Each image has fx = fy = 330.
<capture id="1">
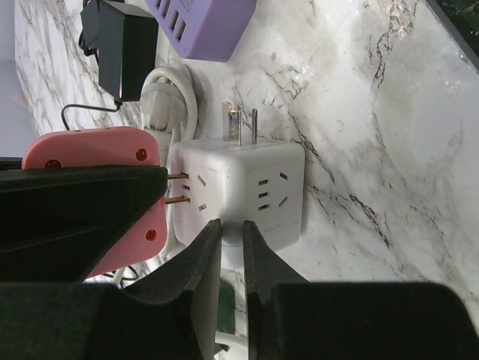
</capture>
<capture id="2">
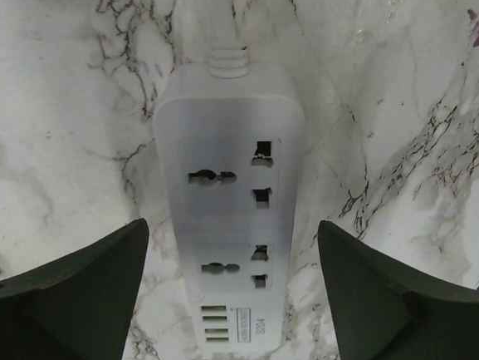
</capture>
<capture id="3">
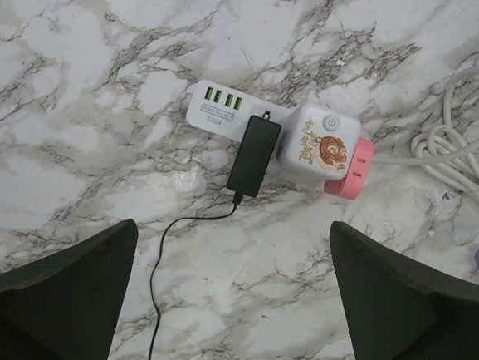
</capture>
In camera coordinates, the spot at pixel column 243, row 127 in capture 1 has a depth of 21 cm.
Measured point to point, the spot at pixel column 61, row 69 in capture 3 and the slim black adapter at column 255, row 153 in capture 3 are 24 cm apart.
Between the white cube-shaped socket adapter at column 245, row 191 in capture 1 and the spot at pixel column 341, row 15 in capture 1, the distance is 9 cm.
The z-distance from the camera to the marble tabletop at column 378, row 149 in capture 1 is 15 cm.
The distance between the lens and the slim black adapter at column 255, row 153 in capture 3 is 29 cm.
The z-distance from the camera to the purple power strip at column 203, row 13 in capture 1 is 18 cm.
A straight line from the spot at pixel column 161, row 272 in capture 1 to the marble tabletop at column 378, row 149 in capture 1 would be 11 cm long.
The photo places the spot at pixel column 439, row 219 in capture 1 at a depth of 13 cm.
